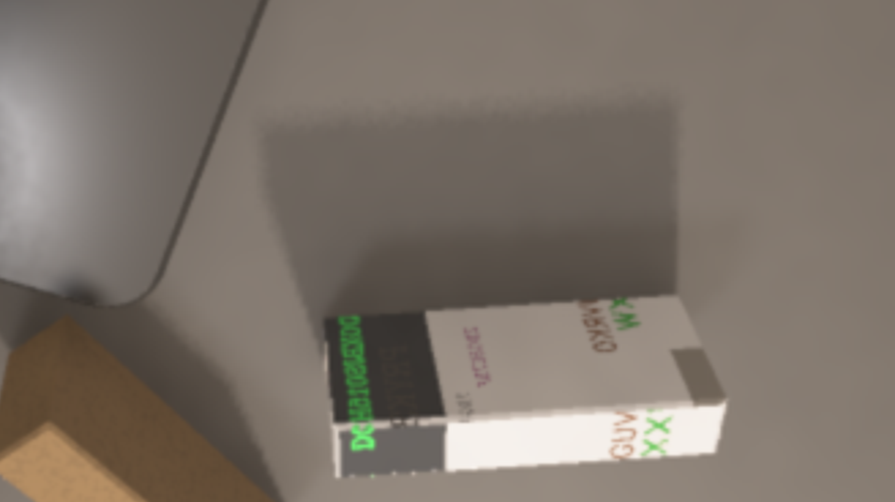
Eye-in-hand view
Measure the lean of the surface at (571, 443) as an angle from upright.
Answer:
90°
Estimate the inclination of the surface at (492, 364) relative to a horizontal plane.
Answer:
90°
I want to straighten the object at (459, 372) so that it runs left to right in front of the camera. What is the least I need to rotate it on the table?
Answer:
1°
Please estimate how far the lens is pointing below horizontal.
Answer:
56°
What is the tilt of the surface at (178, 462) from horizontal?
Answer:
90°
